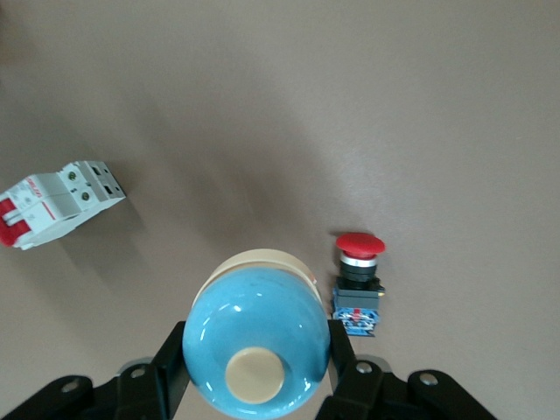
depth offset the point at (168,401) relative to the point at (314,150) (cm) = -15.7
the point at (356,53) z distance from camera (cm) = 26.2
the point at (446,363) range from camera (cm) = 29.7
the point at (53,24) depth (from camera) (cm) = 27.0
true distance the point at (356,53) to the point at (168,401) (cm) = 25.7
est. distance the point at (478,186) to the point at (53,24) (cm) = 36.7
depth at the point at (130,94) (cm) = 27.6
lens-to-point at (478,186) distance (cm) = 27.2
